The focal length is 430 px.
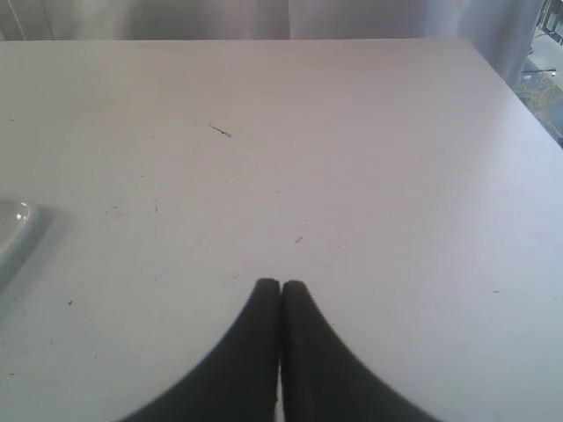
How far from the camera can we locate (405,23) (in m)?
0.72

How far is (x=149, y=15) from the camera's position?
0.75 meters

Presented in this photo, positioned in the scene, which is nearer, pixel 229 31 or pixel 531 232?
pixel 531 232

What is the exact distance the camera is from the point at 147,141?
0.47m

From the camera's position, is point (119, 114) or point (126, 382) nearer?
point (126, 382)

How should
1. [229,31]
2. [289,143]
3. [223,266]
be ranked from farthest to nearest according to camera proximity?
[229,31]
[289,143]
[223,266]

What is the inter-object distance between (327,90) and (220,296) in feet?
1.10

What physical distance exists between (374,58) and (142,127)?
339 mm

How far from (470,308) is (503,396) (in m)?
0.06

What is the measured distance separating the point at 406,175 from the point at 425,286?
0.13 m

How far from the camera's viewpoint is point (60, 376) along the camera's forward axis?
26.4 centimetres

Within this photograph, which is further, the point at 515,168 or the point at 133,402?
the point at 515,168

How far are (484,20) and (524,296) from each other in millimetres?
555

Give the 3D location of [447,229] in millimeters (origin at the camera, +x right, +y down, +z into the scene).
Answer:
(134, 31, 349)

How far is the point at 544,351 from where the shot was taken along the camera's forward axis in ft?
0.87

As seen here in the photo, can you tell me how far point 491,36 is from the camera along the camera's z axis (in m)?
0.71

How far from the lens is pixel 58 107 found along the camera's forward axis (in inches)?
21.08

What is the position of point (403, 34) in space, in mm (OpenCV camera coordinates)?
(205, -261, 727)

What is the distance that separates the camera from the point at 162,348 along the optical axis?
0.28m

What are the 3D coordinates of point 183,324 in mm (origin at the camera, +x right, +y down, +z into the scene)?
(-64, 89, 289)

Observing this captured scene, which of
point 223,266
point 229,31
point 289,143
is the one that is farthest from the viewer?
point 229,31

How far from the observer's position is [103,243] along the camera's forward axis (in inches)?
13.79
